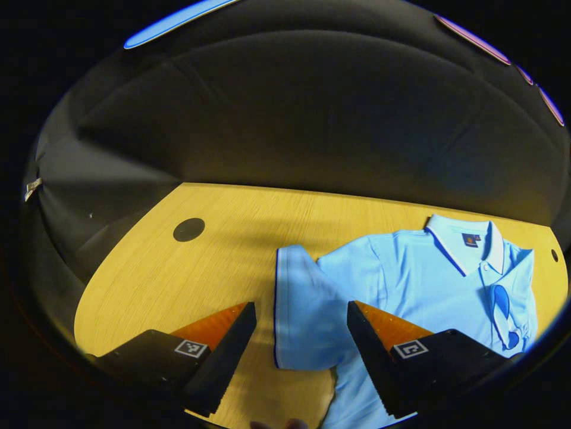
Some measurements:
At what distance from the camera does the shirt seen at 417,280 appear?
A: 9.6 cm
B: 34.6 cm
C: 18.2 cm

C

Depth difference? the surface at 383,230 vs. the surface at 375,282.
A: 3.7 cm
B: 2.6 cm
C: 1.9 cm
D: 5.2 cm

D

How much distance separates the camera from the surface at 373,301?
A: 51.7 cm
B: 17.6 cm
C: 30.1 cm

B

